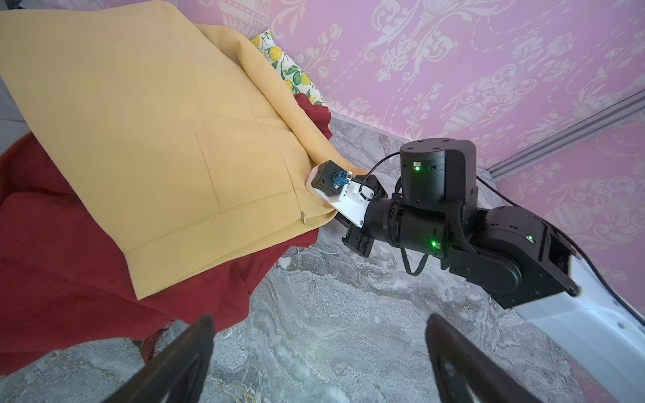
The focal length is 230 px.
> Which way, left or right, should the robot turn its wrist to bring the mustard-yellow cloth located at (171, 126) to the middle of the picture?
Left
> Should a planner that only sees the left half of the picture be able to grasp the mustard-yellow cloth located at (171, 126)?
Yes
